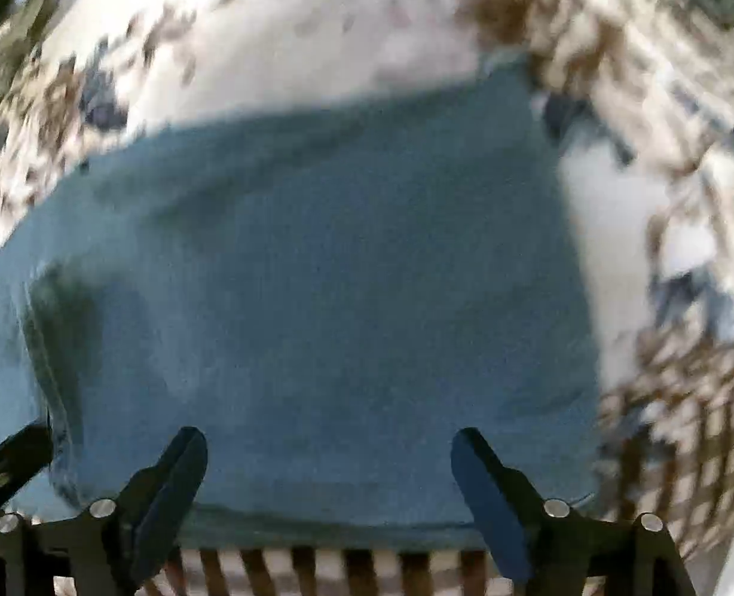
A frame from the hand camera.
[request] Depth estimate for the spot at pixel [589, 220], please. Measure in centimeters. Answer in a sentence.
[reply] The estimated depth of the spot at pixel [589, 220] from the camera is 18.8 centimeters.
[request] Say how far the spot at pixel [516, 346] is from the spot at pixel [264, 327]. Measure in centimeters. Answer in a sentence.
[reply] The distance separating the spot at pixel [516, 346] and the spot at pixel [264, 327] is roughly 13.2 centimeters.
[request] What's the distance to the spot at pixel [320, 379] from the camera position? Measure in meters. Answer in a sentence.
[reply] The spot at pixel [320, 379] has a depth from the camera of 0.186 meters.
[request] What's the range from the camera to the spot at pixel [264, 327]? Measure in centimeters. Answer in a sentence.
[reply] Looking through the camera, the spot at pixel [264, 327] is about 19.1 centimeters away.
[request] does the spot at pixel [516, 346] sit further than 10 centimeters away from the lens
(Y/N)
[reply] Y
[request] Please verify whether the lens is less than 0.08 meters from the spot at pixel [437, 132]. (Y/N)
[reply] N
